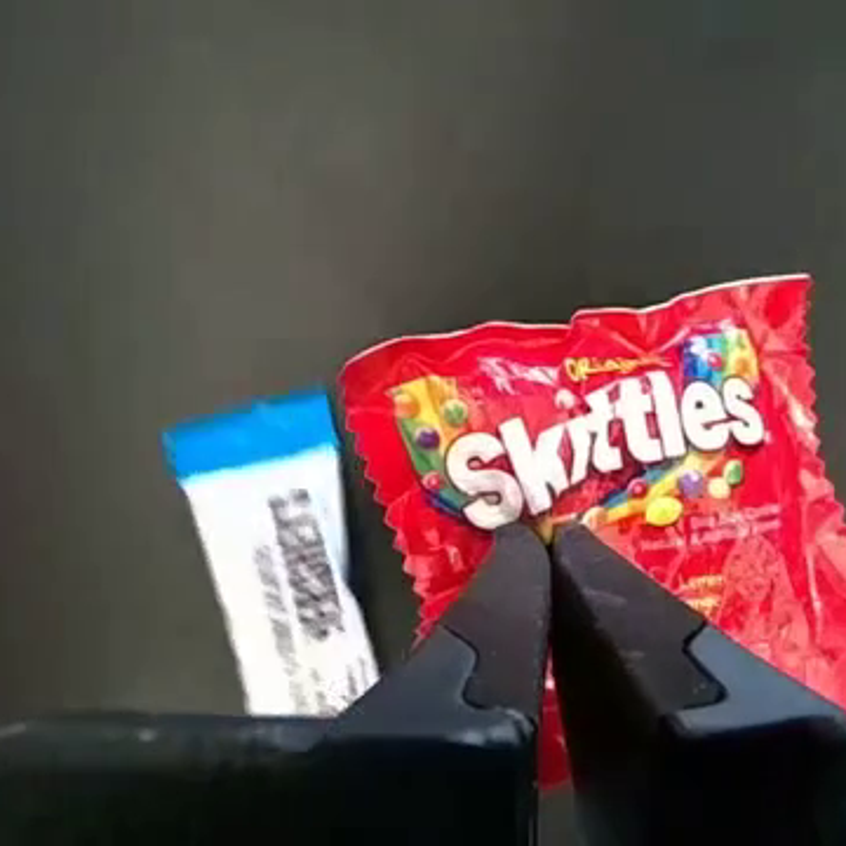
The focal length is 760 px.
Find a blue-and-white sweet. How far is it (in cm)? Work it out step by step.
Location: (271, 546)
Endpoints: (212, 574), (346, 547)
Size in pixels = √((346 − 212)² + (574 − 547)²) = 137 px
Physical size ≈ 2.7 cm
Depth = focal length × physical size ÷ size in pixels = 760 × 2.7 ÷ 137 = 15.0 cm
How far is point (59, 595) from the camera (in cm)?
16.8
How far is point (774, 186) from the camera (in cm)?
16.5
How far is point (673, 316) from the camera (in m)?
0.121
